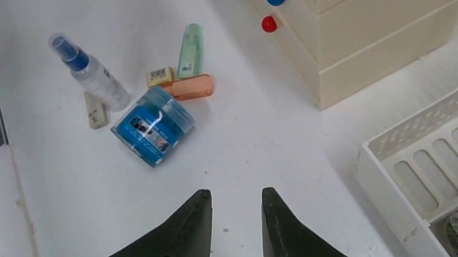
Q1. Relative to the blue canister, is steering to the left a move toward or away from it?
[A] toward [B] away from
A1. A

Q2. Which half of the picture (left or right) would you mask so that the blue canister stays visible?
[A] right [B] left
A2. A

